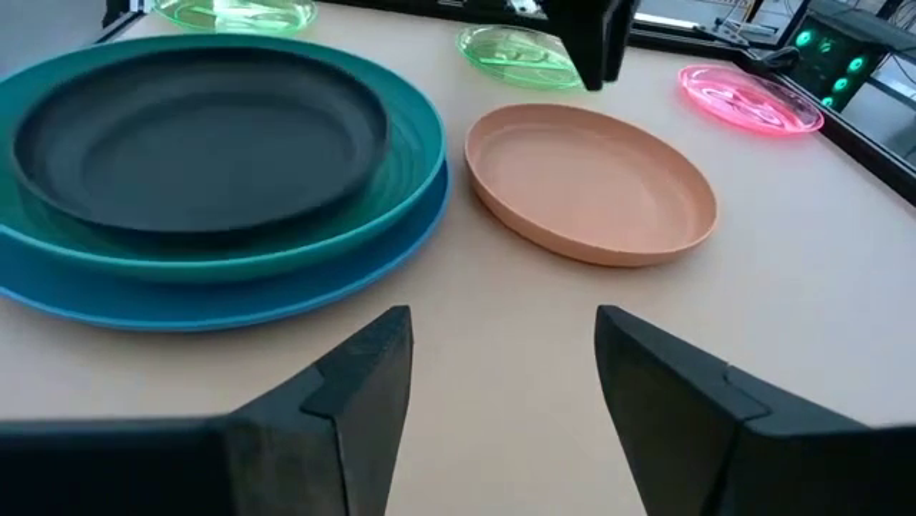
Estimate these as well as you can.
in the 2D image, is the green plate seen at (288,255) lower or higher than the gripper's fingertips higher
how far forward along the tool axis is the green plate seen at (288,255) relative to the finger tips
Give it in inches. 3.5 in
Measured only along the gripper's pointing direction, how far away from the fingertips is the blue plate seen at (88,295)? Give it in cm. 7.8 cm
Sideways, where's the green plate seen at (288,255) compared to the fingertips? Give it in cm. left: 8.4 cm
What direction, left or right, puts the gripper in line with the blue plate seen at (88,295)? left
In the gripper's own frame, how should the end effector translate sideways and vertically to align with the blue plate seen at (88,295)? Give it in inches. left: 6.5 in and down: 1.0 in
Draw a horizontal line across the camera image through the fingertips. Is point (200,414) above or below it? below
